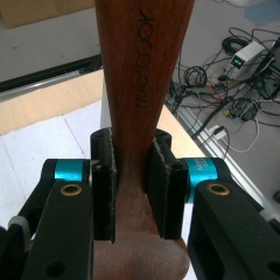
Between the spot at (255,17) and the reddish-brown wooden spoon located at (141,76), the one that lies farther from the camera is the spot at (255,17).
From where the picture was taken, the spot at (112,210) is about 81 mm away.
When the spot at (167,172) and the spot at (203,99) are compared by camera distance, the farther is the spot at (203,99).
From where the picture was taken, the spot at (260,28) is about 1984 mm away.
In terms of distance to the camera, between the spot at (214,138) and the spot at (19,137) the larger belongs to the spot at (214,138).
